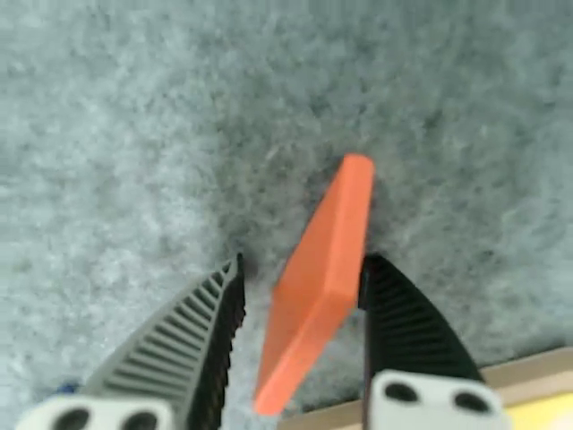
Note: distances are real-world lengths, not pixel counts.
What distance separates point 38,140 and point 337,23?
0.241 feet

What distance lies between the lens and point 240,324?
11.5cm

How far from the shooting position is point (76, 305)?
117 millimetres

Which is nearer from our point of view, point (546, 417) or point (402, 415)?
point (402, 415)

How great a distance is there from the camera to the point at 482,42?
91mm

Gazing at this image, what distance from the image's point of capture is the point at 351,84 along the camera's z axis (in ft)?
0.31

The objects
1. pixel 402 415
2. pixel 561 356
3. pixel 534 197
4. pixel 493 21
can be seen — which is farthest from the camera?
pixel 561 356

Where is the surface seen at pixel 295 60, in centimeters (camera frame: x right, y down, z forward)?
(0.2, -3.5, 9.1)

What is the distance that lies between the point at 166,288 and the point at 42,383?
5.7 cm

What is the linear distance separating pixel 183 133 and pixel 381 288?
63 millimetres

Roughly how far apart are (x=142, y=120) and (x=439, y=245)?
85 mm

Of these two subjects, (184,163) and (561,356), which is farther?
(561,356)

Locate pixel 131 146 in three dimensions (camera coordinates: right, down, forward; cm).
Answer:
(-3.7, -1.7, 9.8)

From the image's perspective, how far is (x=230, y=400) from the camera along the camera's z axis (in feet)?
0.46

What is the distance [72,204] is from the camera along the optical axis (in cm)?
10.3

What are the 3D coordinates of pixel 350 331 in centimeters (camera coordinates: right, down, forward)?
(2.0, 3.6, 12.6)

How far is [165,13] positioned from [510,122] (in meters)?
0.08

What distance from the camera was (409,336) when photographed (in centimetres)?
8.9

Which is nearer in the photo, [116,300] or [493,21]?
[493,21]

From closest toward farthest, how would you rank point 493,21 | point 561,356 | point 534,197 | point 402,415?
point 402,415 < point 493,21 < point 534,197 < point 561,356

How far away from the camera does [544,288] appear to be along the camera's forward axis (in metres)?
0.12

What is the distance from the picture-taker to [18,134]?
0.10 meters

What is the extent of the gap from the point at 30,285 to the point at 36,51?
6.3cm
